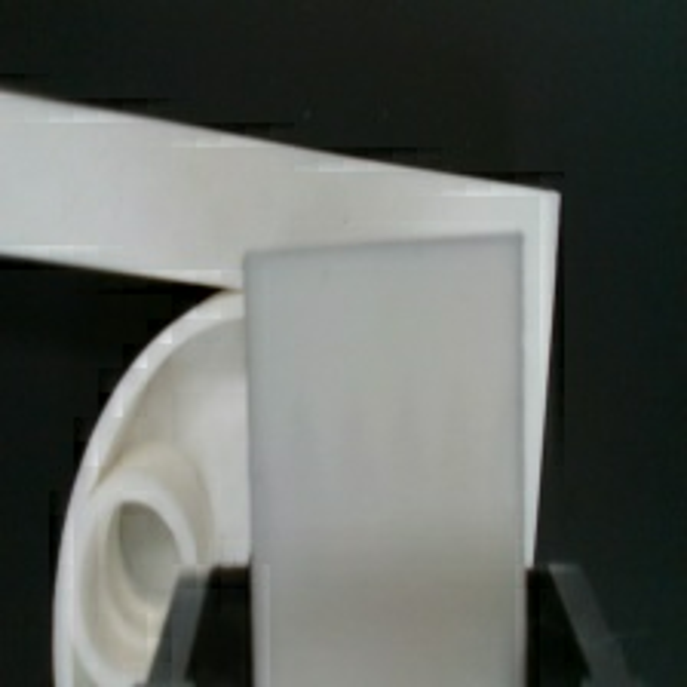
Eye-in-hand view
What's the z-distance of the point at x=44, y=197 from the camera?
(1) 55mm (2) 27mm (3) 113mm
3
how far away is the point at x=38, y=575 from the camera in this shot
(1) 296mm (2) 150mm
2
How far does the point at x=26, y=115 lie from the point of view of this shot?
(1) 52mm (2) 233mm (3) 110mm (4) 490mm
3
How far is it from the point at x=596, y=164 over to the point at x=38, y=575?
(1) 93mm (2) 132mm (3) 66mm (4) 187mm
4
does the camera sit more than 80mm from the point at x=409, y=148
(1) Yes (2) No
1
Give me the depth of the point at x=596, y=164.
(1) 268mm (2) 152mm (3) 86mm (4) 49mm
2
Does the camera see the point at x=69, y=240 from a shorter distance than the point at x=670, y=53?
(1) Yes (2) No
1
